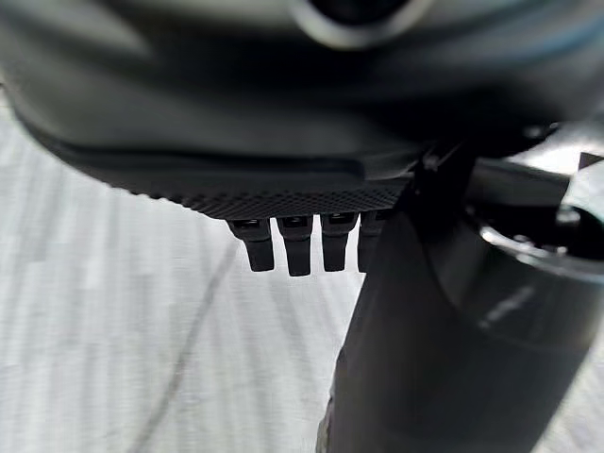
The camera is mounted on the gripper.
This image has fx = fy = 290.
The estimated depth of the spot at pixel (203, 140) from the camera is 6.0 centimetres.
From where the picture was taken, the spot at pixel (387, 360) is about 8.0 centimetres away.
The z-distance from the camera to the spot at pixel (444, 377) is 6.6 centimetres.
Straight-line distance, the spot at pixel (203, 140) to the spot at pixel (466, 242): 5.7 centimetres.
